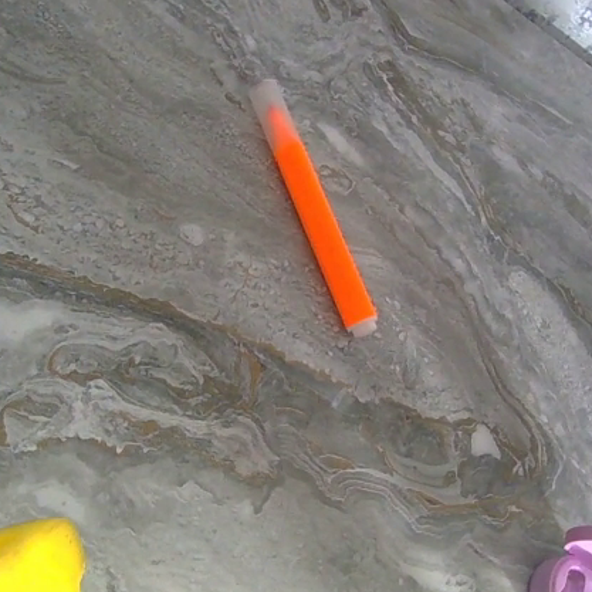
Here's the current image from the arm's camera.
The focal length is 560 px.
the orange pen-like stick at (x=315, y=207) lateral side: left
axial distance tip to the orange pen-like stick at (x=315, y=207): 20 centimeters
